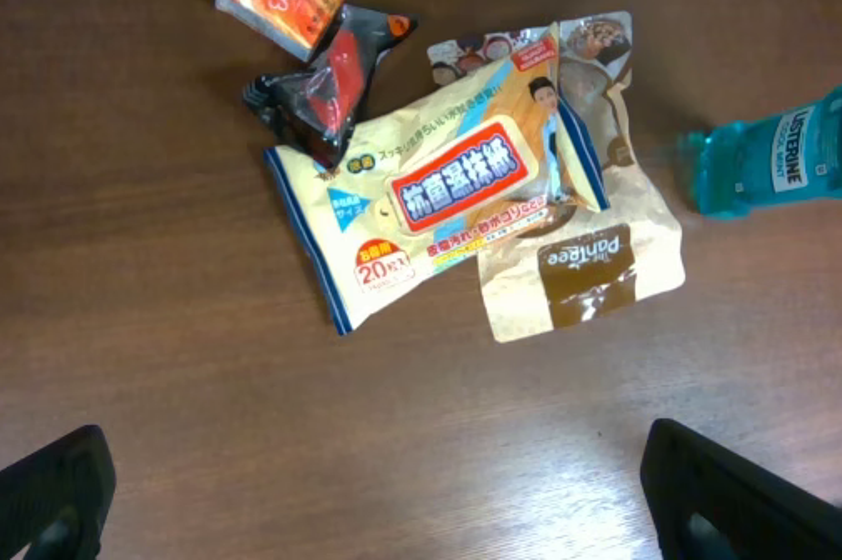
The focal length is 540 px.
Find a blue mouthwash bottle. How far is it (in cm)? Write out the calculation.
Location: (826, 150)
Endpoints: (787, 111), (815, 197)
Span in the image = √((815 - 787)² + (197 - 111)²) = 90 px
Real span ≈ 6.4 cm
Distance from the camera = focal length · real span / span in the image = 540 · 6.4 / 90 = 38.4 cm
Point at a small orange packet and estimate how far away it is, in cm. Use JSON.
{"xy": [285, 4], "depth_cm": 35.9}
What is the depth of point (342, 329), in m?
0.372
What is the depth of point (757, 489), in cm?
6.9
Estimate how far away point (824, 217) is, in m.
0.479
